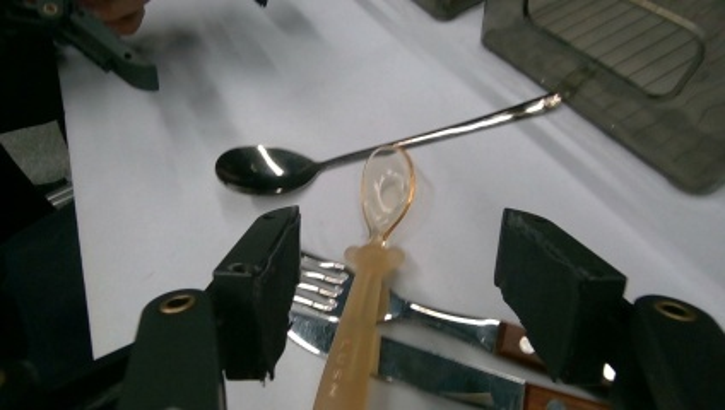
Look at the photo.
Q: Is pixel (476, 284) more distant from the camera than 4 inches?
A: yes
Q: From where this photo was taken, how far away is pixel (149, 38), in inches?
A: about 12.0 inches
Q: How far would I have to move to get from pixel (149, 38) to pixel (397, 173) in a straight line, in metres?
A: about 0.254 metres
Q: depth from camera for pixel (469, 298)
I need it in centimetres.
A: about 15.3 centimetres
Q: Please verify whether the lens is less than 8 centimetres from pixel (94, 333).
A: no
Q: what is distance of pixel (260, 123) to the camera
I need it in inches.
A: about 9.0 inches
